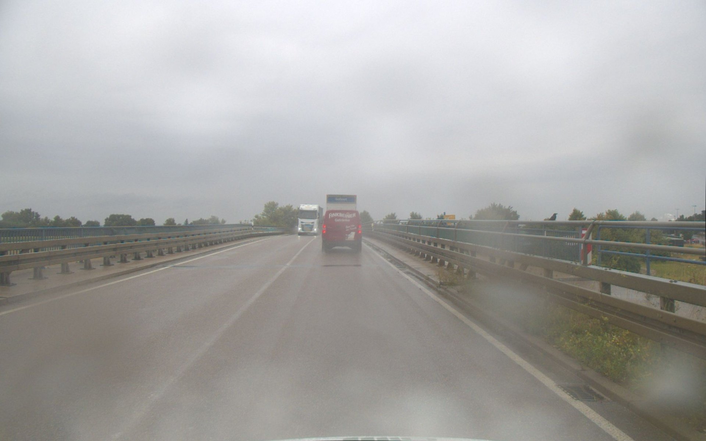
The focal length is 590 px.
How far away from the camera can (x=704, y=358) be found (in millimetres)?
5322

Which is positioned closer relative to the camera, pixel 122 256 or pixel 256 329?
pixel 256 329

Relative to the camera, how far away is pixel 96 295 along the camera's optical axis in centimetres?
1154

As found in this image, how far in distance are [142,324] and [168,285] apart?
5.08m

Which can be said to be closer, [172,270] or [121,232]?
[172,270]

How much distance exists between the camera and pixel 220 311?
964cm

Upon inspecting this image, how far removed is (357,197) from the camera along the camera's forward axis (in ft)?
162

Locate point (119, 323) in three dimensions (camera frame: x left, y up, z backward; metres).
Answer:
(3.48, -1.47, -8.63)

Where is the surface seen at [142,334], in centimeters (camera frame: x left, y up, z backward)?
(278, -144, -763)

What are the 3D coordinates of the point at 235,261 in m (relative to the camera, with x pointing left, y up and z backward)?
(4.36, -1.49, -20.97)

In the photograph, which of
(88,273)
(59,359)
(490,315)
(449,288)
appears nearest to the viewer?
(59,359)

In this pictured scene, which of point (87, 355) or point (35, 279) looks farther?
point (35, 279)

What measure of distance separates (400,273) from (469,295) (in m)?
5.18

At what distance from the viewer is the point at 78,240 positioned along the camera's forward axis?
586 inches

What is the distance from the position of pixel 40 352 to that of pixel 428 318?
529 cm

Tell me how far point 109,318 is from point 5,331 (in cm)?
136

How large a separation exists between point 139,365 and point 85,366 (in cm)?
50

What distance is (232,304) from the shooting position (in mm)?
10415

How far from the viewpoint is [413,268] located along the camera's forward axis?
18265 millimetres

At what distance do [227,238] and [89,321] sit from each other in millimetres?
28850

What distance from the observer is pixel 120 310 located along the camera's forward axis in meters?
9.60

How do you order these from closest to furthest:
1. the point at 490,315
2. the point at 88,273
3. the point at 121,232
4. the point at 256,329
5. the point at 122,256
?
the point at 256,329
the point at 490,315
the point at 88,273
the point at 122,256
the point at 121,232

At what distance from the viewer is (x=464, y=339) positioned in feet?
24.7
